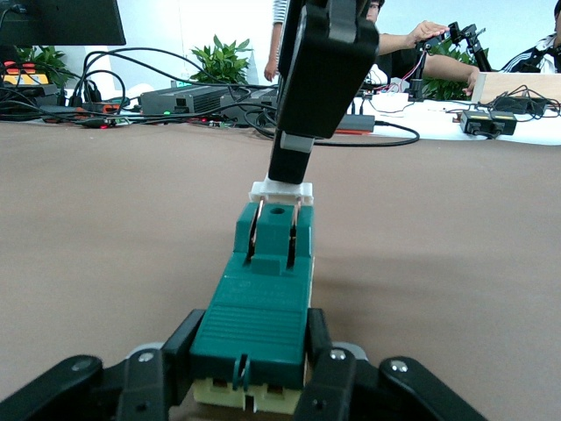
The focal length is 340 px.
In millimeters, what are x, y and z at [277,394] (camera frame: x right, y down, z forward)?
(-2, 68, 129)

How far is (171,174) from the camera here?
0.399 metres

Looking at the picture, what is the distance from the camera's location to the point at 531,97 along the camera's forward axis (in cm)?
90.7

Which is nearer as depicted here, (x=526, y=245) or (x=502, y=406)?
(x=502, y=406)

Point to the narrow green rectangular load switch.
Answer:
(261,307)

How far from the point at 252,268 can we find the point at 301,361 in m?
0.057

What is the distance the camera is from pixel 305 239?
18.1 centimetres

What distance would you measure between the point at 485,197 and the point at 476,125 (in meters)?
0.378

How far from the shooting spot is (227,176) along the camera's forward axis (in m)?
0.392

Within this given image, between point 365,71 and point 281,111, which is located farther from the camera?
point 281,111

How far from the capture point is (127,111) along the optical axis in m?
0.854

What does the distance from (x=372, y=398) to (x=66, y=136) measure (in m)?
0.643

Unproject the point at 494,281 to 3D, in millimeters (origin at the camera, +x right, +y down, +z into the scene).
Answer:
(136, 43, 217)

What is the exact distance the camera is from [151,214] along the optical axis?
0.301m

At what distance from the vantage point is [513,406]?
139mm

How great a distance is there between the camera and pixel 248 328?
0.136 metres

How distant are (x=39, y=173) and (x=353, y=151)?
406mm

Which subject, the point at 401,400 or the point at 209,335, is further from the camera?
the point at 209,335
